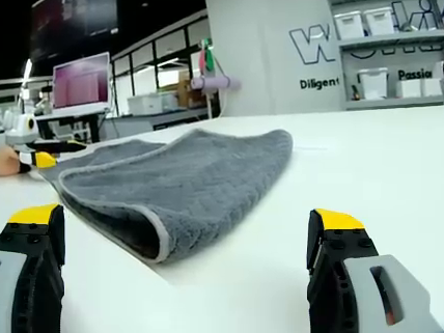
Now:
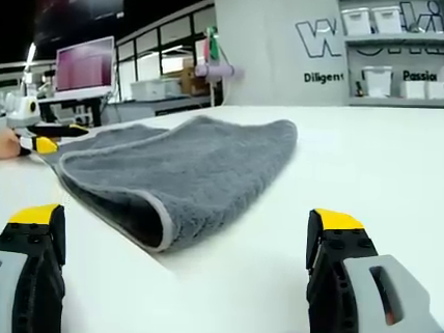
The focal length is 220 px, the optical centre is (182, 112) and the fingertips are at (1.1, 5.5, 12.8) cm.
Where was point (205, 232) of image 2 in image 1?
[200, 244]
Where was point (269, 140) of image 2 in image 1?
[264, 150]
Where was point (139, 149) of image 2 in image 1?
[136, 165]
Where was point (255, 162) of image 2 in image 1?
[250, 173]
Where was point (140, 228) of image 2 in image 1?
[138, 241]
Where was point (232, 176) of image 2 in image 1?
[228, 188]
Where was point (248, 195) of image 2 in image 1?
[243, 206]
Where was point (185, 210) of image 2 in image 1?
[181, 222]
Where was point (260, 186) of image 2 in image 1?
[256, 196]
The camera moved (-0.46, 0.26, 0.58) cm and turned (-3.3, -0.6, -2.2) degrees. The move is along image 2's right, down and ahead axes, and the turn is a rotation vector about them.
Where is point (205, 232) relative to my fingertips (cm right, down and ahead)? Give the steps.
Same point in image 1: (200, 244)
Lens distortion: too large to triangulate
Depth by eye ≈ 14.3 cm
Right of the camera ≈ 1.7 cm
Down from the camera ≈ 8.8 cm
Offset = (right, down, depth) - fingertips = (1.7, 8.8, 14.3) - (1.1, 5.5, 12.8) = (0.6, 3.3, 1.5) cm
If I closed now, would that point be between the fingertips? no
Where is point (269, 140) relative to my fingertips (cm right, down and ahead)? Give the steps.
Same point in image 1: (264, 150)
Lens distortion: small
Corrected for the turn = (264, 150) rotated by (3.3, 0.6, 2.2) degrees = (265, 140)
Disparity in x = 265 - 269 = -4 px, too small to triangulate
Depth by eye ≈ 33.9 cm
Right of the camera ≈ 14.3 cm
Down from the camera ≈ 4.7 cm
Offset = (right, down, depth) - fingertips = (14.3, 4.7, 33.9) - (1.1, 5.5, 12.8) = (13.2, -0.8, 21.1) cm
If I closed now, would that point be between the fingertips? no
